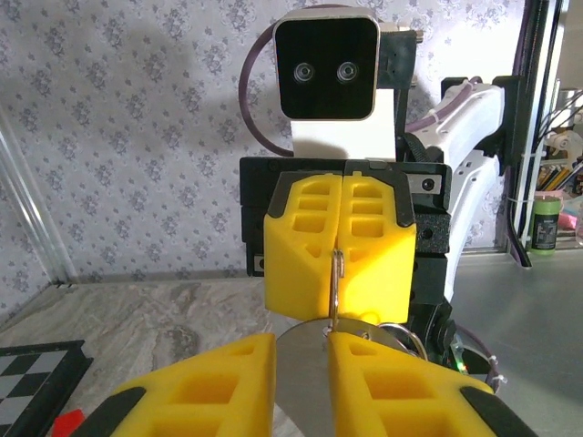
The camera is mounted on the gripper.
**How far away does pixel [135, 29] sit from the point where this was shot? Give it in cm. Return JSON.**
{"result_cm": 63.2}

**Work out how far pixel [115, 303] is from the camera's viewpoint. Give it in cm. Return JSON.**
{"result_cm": 71.6}

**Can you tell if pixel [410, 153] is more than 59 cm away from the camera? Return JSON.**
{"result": false}

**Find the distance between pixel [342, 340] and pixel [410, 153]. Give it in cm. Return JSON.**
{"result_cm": 22.1}

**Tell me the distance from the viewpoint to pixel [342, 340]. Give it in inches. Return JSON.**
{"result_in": 3.3}

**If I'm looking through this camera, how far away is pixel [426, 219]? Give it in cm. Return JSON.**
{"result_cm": 16.8}

